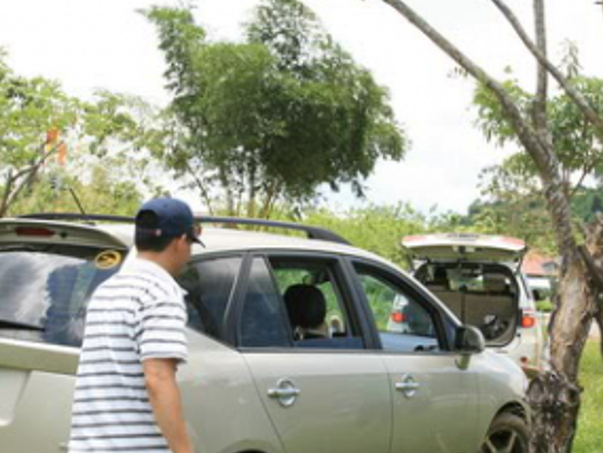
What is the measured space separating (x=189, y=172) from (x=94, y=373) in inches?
800

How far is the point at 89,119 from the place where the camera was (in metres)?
16.6

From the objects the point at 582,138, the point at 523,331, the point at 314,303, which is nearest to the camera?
the point at 314,303

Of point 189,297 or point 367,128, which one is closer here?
point 189,297

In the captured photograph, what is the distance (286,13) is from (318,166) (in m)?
3.47

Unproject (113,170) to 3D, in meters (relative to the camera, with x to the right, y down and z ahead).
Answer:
(-4.83, -1.43, 24.27)

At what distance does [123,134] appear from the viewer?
73.9ft

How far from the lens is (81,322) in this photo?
3.70 meters

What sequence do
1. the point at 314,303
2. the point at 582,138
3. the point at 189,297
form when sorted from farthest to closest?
the point at 582,138 > the point at 314,303 > the point at 189,297

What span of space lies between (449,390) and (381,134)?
1780 cm

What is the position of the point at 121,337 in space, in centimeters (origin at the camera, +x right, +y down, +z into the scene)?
(-55, 34, 287)

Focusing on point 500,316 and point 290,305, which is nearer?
point 290,305

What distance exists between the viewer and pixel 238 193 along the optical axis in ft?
74.3

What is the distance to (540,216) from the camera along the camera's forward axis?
17217 millimetres

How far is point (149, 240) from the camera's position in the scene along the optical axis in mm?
2967

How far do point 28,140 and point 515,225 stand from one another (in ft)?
29.6

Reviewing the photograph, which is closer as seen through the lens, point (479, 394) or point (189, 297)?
point (189, 297)

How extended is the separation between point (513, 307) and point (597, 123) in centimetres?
588

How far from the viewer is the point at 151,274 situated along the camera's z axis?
292 centimetres

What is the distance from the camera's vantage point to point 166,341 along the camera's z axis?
9.17 feet

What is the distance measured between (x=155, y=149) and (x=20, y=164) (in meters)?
7.06

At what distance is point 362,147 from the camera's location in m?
22.1

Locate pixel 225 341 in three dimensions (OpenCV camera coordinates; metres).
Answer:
(-0.32, 0.49, 4.02)
